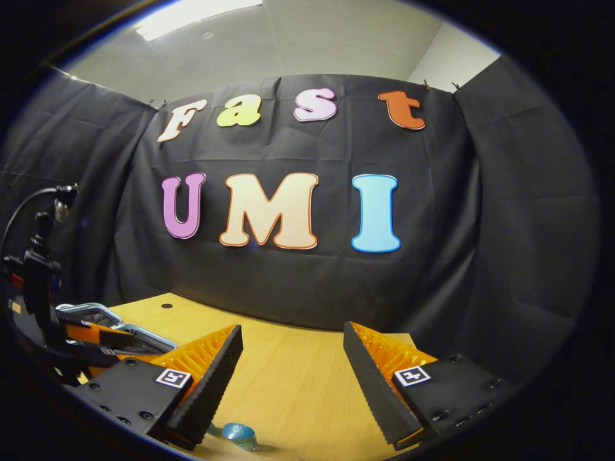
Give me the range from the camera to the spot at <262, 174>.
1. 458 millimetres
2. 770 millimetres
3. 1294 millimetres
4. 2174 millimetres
2.
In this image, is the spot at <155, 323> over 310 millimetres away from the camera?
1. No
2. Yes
2.
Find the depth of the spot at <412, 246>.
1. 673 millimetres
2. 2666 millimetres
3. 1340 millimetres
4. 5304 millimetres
1.
